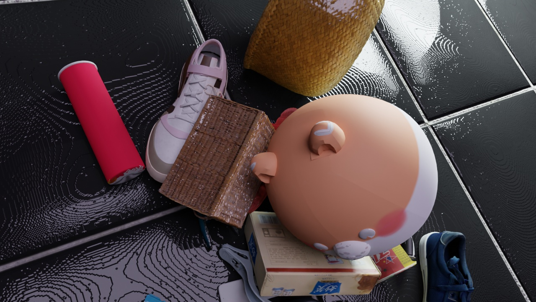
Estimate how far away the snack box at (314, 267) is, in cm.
69.1
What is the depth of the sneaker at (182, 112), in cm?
70.0
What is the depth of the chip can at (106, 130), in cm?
68.8
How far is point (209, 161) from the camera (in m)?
0.598
